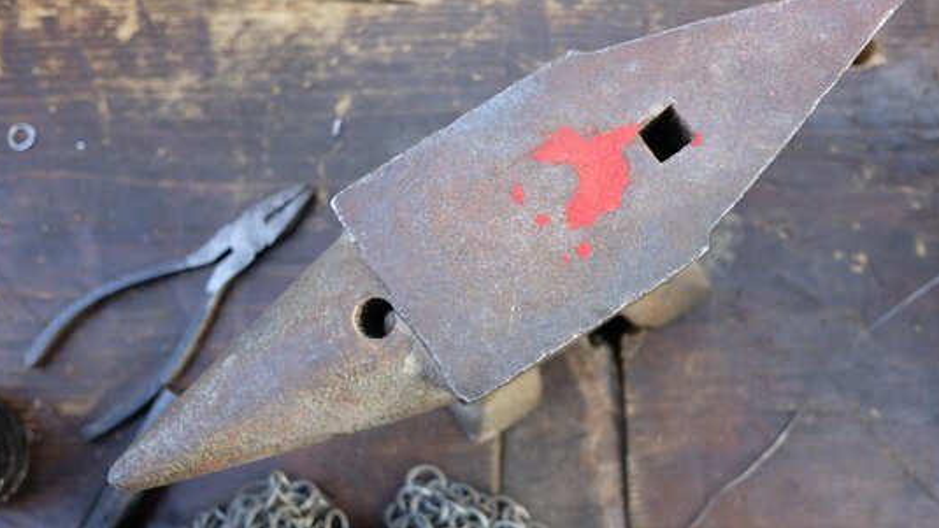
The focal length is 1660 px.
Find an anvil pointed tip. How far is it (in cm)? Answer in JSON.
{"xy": [288, 383], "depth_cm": 67.5}
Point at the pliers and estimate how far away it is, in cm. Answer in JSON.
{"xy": [225, 269], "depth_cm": 80.8}
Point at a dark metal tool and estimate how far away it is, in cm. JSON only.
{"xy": [518, 230], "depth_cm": 65.9}
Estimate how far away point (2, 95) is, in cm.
82.8
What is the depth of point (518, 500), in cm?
81.3
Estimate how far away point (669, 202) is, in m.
0.664
